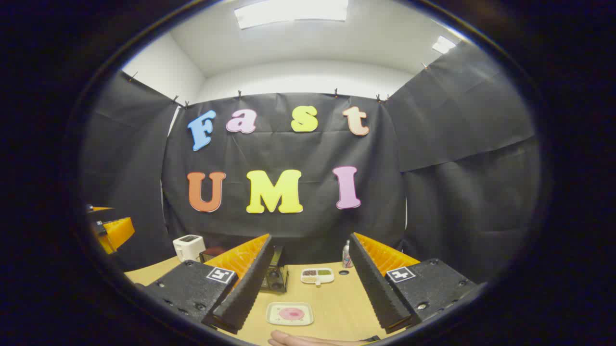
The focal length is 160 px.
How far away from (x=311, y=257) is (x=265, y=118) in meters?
1.105

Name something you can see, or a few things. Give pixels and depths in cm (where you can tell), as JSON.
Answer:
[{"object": "small pale square plate", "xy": [289, 314]}, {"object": "table", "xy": [337, 302]}, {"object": "divided white dish", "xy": [317, 275], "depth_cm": 61.2}, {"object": "white toaster", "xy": [188, 246], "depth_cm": 56.8}]

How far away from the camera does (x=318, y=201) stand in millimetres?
928

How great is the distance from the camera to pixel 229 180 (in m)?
0.903

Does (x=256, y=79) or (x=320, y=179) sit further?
(x=256, y=79)

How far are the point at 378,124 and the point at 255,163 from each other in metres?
0.941

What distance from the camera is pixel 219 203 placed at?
872 mm

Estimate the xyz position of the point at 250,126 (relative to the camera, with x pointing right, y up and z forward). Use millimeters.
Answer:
(-407, 390, 962)

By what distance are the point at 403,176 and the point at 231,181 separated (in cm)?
116.8

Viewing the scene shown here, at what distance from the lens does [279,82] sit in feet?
4.307

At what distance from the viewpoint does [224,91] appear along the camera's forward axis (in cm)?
128.1

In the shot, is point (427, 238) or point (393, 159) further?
point (393, 159)

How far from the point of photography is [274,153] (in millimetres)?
952

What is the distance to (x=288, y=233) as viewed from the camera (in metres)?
0.887

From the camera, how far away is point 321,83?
4.355ft

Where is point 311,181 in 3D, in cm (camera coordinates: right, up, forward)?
(1.5, -3.7, 94.5)

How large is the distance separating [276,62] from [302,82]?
0.615 meters

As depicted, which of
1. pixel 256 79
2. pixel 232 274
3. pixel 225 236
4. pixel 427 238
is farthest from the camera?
pixel 256 79
